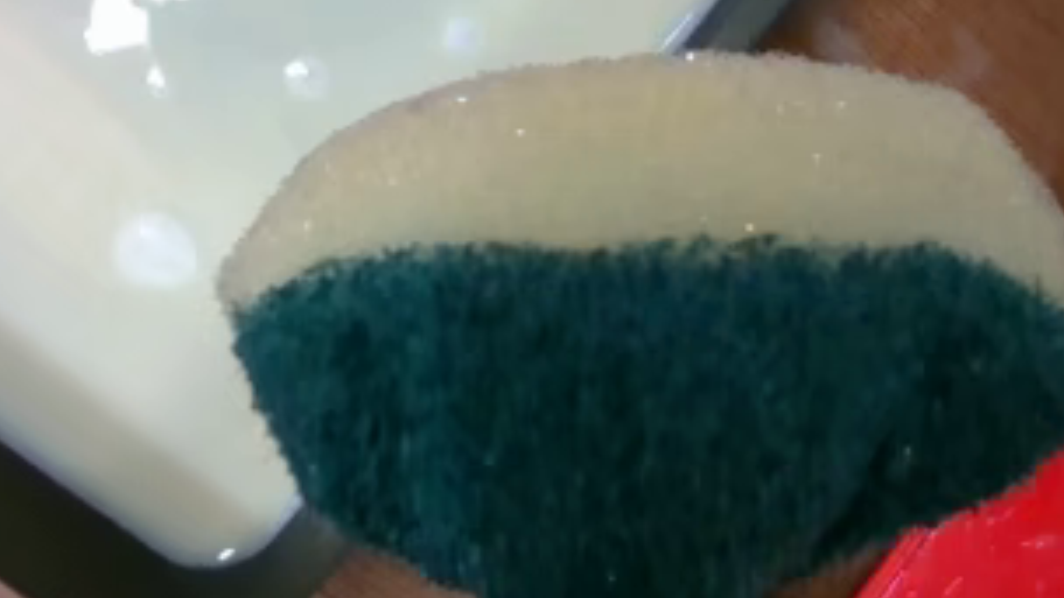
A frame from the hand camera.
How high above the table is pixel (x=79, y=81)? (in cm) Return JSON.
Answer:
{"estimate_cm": 0.0}
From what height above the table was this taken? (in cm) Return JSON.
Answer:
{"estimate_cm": 26.5}
